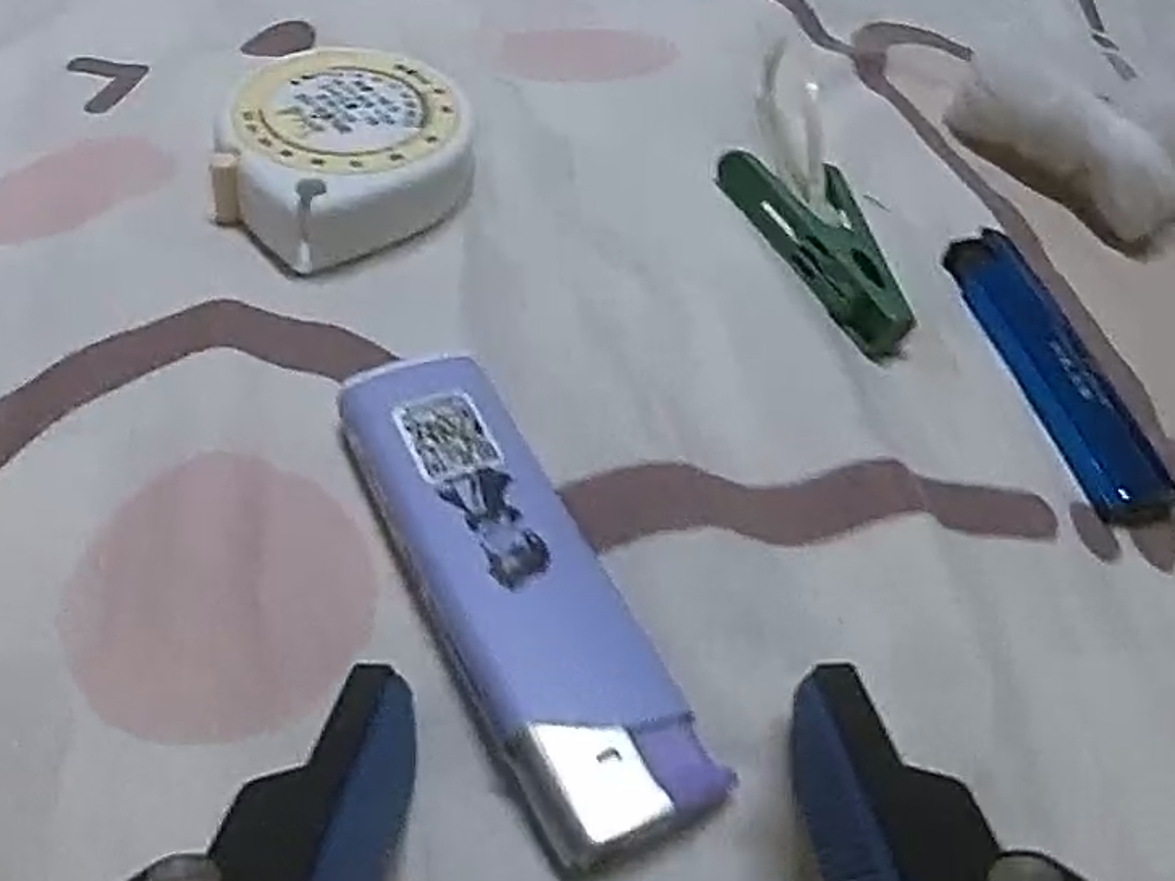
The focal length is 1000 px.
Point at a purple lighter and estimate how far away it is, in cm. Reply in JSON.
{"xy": [572, 699], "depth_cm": 11.8}
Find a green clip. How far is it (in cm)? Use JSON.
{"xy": [833, 254], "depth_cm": 19.3}
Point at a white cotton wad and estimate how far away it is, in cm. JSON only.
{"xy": [1120, 159], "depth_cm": 24.5}
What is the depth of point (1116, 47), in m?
0.37
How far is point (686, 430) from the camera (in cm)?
16.2
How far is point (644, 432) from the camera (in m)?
0.16
